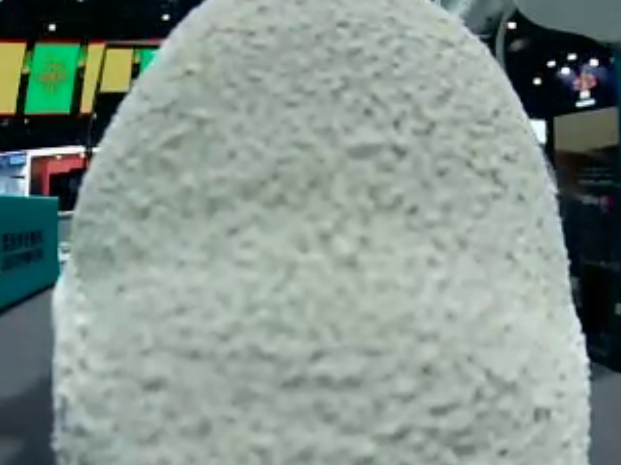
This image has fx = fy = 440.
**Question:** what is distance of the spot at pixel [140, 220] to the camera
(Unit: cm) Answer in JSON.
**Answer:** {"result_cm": 4.8}

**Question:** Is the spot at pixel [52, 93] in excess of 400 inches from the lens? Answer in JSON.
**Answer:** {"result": false}

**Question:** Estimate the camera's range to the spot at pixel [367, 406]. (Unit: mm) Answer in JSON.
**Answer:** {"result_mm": 39}

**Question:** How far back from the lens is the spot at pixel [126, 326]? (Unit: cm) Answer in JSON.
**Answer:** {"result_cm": 4.4}

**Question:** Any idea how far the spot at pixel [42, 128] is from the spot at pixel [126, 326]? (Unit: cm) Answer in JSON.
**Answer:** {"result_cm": 577.0}

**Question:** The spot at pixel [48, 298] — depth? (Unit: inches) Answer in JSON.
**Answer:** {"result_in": 19.8}

